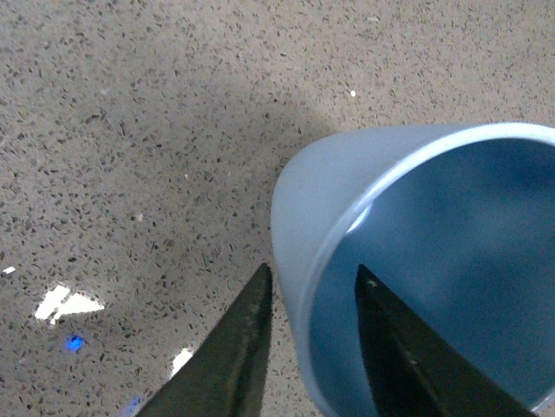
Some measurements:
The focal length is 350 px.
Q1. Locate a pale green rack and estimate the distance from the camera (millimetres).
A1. No pale green rack visible.

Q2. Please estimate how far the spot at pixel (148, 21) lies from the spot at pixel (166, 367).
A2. 154 mm.

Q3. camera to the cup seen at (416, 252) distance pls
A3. 151 mm.

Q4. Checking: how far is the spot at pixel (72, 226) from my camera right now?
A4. 139 mm.

